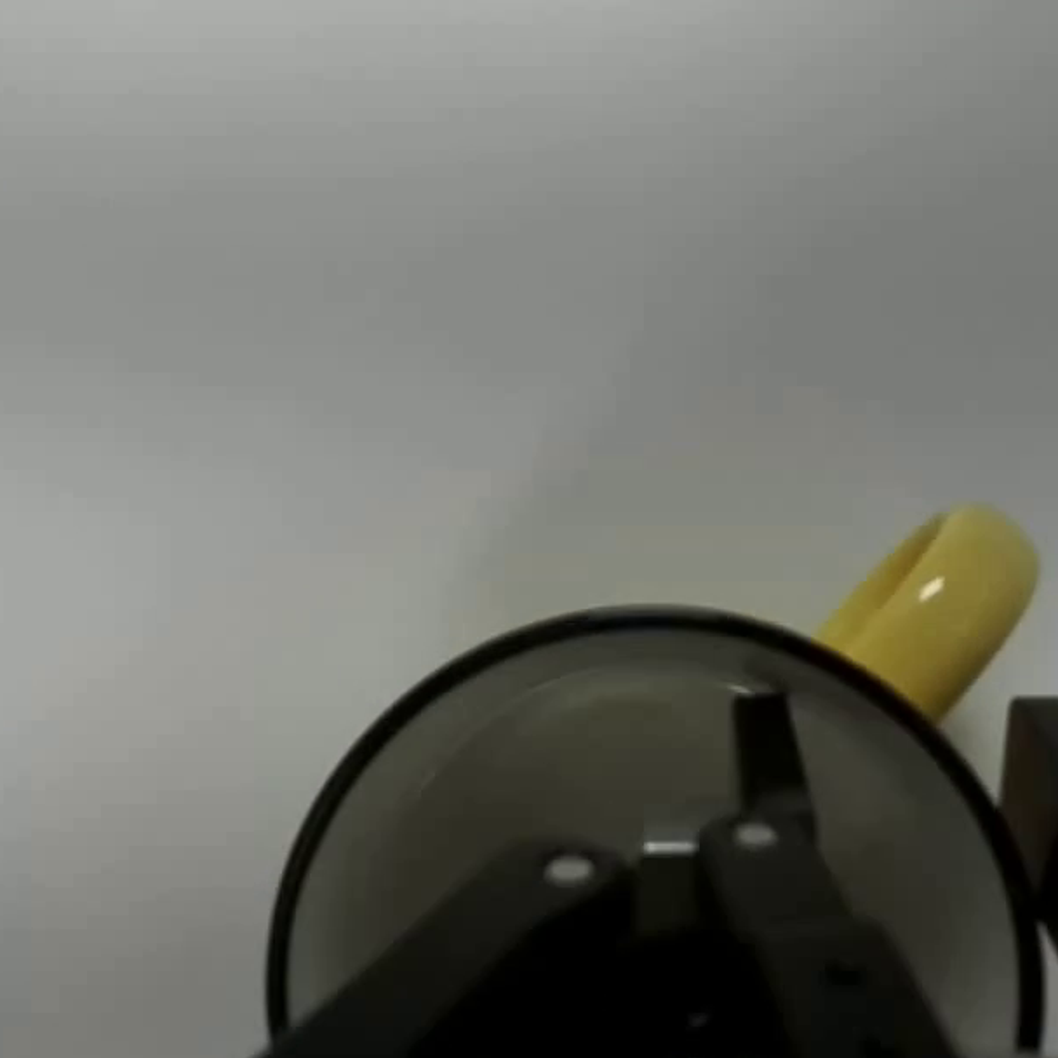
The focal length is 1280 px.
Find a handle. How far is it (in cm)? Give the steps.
Position in the image: (930, 611)
Endpoints: (885, 556), (999, 648)
Size in the image = sqrt((999 - 885)^2 + (648 - 556)^2) = 146 px
Real size: about 2.2 cm
Depth = focal length * real size / size in the image = 1280 * 2.2 / 146 = 19.3 cm
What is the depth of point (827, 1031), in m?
0.091
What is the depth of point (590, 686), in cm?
17.1
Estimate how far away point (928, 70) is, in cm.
22.4
